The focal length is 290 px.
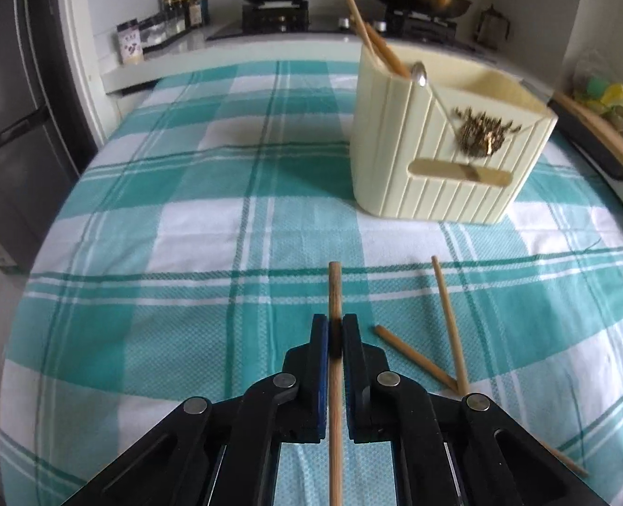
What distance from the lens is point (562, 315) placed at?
183 millimetres

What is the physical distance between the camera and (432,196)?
0.22m

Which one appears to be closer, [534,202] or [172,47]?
[534,202]

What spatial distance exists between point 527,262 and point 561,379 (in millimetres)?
118

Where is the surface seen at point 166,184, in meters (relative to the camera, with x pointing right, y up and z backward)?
(-0.156, 0.072, -0.275)

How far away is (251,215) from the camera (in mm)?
247

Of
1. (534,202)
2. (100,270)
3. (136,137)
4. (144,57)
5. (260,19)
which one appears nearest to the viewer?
(100,270)

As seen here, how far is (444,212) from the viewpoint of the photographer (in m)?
0.24

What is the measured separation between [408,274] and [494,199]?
0.11 metres

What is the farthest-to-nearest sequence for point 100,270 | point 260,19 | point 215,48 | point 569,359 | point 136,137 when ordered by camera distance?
1. point 260,19
2. point 215,48
3. point 136,137
4. point 100,270
5. point 569,359

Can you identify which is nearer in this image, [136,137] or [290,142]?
[290,142]

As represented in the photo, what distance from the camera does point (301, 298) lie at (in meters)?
0.20

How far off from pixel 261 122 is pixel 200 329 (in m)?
0.28

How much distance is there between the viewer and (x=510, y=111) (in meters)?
0.15

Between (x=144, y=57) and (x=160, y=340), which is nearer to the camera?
(x=160, y=340)

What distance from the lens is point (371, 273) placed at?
213mm

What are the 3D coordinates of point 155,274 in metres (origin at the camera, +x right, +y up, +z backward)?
(-0.126, -0.018, -0.209)

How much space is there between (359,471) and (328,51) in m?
0.64

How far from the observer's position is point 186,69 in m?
0.49

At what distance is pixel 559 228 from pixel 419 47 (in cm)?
51.7

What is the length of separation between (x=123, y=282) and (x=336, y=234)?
18.6 centimetres

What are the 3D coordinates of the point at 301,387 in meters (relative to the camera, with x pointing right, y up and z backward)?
(-0.003, -0.037, -0.073)

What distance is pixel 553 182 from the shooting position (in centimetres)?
30.1
